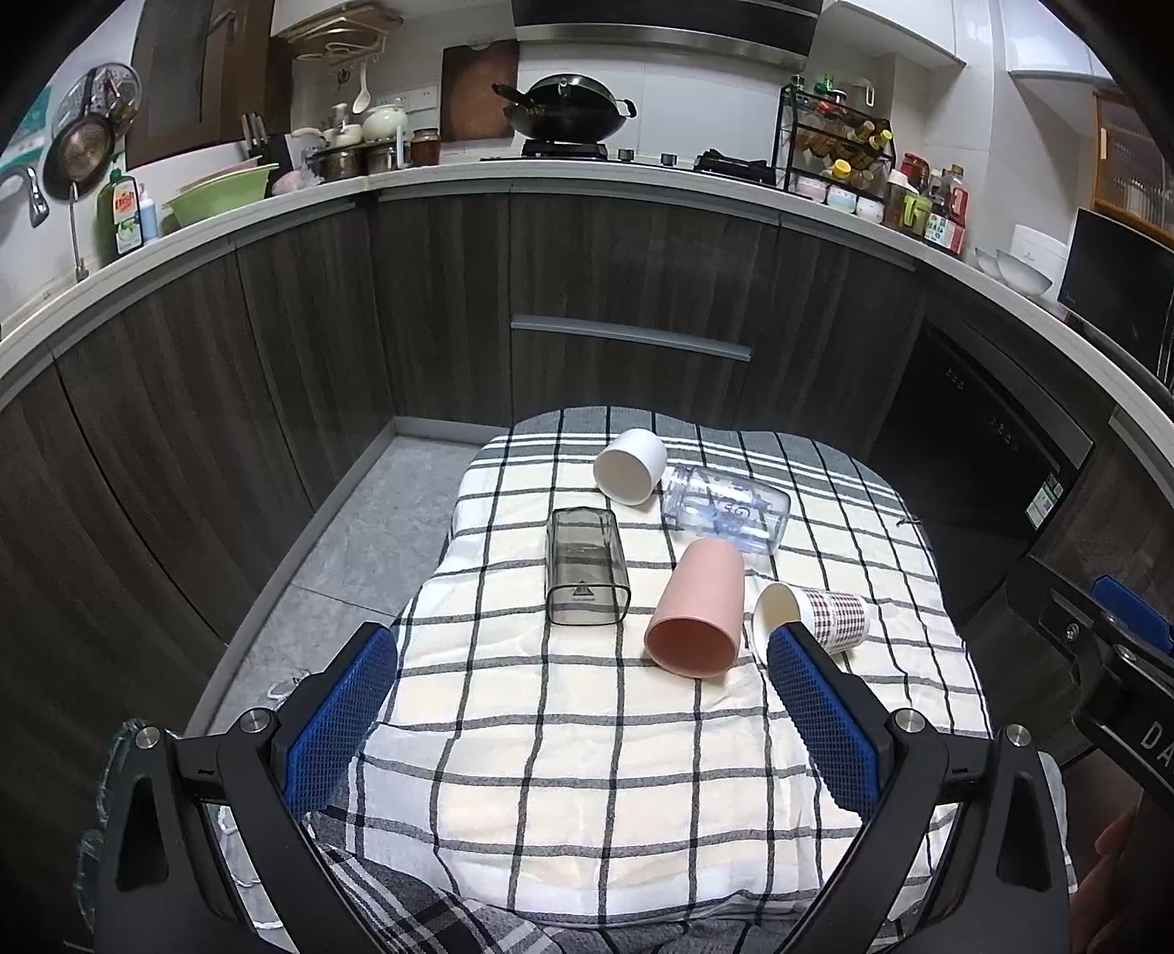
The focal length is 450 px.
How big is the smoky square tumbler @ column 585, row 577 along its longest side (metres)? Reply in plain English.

Taking its longest dimension, the smoky square tumbler @ column 585, row 577 measures about 0.107 metres.

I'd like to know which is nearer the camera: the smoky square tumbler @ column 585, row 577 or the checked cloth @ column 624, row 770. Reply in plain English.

Between the smoky square tumbler @ column 585, row 577 and the checked cloth @ column 624, row 770, the one more in the foreground is the checked cloth.

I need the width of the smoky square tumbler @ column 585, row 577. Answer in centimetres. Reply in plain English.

The real-world width of the smoky square tumbler @ column 585, row 577 is close to 7.4 centimetres.

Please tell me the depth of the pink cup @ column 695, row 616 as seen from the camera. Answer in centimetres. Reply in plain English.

The camera is separated from the pink cup @ column 695, row 616 by 30.0 centimetres.

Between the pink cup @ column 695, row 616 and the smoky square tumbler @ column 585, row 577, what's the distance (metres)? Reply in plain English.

The segment joining the pink cup @ column 695, row 616 and the smoky square tumbler @ column 585, row 577 has a length of 0.132 metres.

